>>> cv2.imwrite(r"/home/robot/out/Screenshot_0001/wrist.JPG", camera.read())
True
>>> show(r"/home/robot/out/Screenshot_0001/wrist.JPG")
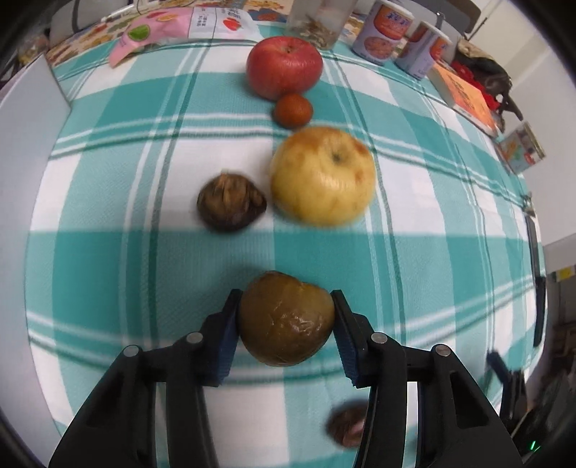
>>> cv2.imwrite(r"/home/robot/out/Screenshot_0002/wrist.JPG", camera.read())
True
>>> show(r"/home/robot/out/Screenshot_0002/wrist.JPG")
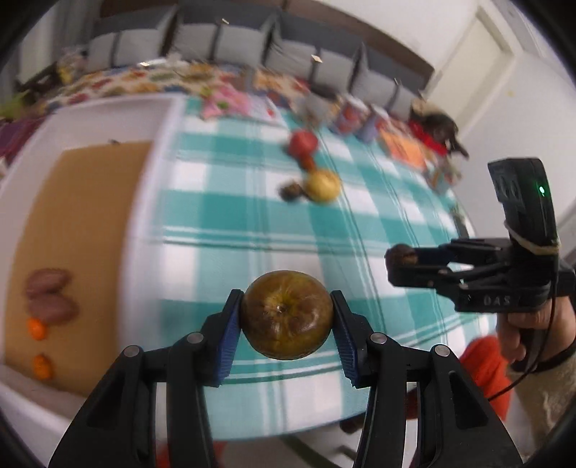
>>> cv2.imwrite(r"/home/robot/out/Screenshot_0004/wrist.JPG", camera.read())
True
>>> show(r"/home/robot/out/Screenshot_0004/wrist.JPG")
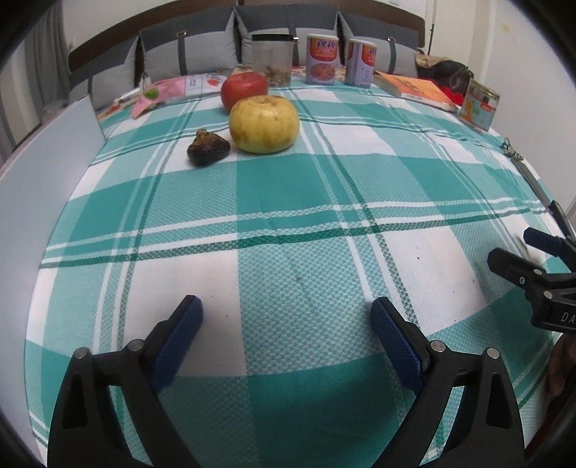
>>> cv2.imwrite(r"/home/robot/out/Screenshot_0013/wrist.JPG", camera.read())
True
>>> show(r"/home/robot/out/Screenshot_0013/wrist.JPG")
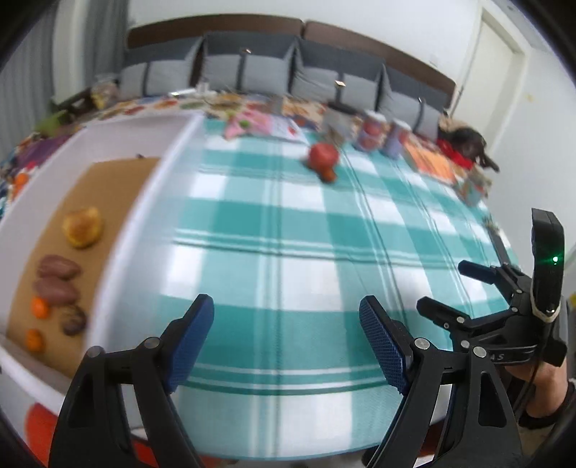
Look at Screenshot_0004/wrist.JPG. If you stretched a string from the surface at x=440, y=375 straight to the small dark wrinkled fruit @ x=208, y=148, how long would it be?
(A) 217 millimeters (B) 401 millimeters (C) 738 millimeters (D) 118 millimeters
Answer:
(A)
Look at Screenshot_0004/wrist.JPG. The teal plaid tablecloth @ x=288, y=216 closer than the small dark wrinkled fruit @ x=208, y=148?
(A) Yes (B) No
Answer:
(A)
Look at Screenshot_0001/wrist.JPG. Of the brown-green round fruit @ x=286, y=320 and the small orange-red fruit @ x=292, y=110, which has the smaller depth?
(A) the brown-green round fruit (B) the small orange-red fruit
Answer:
(A)
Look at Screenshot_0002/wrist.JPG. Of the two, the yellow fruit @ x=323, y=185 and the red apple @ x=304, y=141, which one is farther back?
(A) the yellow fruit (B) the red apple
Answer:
(B)
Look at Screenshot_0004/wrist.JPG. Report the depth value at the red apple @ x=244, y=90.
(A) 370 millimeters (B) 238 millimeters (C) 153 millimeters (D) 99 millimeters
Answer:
(B)
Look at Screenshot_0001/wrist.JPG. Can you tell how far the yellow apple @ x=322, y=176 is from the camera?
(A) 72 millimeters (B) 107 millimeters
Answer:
(B)
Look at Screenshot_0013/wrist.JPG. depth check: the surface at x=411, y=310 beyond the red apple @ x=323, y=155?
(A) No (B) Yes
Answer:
(A)
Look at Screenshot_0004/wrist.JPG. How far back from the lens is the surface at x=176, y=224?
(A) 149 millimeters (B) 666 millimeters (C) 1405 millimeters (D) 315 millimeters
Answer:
(A)
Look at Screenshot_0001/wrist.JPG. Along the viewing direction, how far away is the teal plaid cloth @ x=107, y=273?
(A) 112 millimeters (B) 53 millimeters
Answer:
(A)
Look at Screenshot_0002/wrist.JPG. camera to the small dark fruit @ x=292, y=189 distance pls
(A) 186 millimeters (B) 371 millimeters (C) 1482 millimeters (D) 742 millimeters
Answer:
(B)
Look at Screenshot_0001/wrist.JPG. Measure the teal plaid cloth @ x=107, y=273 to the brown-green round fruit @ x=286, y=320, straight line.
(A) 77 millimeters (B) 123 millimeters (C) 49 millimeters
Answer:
(B)
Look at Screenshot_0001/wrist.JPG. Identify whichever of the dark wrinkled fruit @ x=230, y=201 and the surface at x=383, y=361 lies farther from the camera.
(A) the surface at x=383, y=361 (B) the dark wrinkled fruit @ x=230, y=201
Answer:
(B)
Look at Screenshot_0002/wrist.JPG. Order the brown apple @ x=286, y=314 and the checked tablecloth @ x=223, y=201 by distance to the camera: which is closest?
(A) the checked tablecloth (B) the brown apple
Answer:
(B)
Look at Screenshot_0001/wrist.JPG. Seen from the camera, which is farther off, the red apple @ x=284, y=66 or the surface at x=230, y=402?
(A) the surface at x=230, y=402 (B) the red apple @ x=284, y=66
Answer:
(B)
